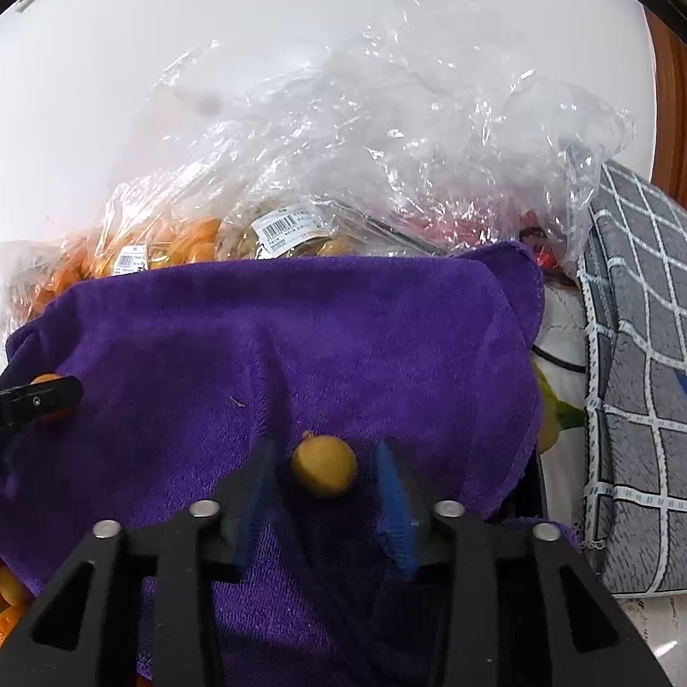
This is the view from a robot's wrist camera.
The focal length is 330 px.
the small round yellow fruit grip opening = 2.4 cm
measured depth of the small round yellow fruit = 11.2 cm
